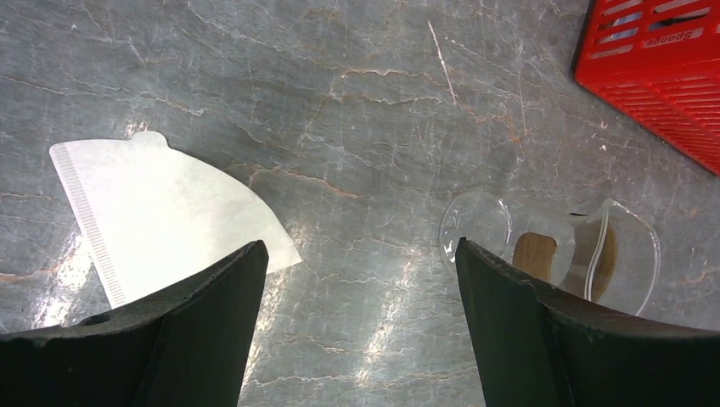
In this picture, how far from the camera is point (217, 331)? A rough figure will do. 0.10 m
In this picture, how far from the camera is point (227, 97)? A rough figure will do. 0.23 m
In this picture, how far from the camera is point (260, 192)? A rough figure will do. 0.25 m
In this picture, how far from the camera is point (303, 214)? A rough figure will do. 0.27 m
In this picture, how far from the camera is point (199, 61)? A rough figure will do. 0.23 m
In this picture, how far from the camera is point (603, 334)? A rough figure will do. 0.06 m
